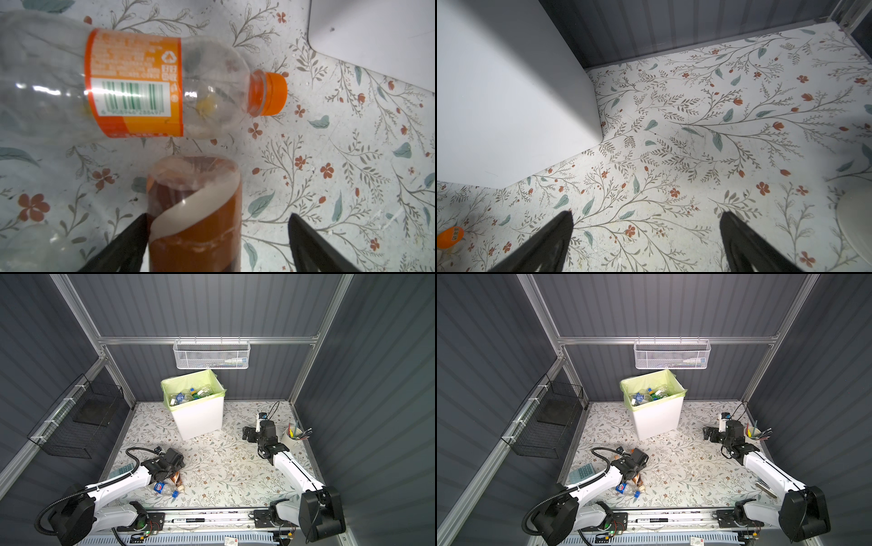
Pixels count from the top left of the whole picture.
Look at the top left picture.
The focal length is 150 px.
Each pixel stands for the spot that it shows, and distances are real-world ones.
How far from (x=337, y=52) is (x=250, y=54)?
93 mm

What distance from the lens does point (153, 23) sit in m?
0.130

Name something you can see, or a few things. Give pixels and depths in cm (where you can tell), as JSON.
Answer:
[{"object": "white bin", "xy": [376, 30], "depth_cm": 12.6}, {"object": "mat", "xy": [330, 164], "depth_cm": 16.7}, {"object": "clear bottle", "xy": [134, 82]}, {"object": "brown bottle", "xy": [195, 199]}]

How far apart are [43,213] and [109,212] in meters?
0.042

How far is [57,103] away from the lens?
0.070 m

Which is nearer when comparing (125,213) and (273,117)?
(125,213)

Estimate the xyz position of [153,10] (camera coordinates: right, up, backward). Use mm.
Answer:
(-55, 100, -130)

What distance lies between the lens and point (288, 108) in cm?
15.7

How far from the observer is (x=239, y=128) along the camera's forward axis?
5.68 inches

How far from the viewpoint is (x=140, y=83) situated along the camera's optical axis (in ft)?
0.234

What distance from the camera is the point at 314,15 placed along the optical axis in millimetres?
156

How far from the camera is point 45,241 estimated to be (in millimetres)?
108

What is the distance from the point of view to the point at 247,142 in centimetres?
14.6

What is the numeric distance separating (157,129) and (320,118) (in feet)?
0.548

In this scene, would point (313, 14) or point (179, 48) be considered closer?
point (179, 48)

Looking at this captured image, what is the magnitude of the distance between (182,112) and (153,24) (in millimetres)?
99

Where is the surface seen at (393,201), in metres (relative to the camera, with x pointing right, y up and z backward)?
(0.215, -0.075, -0.186)
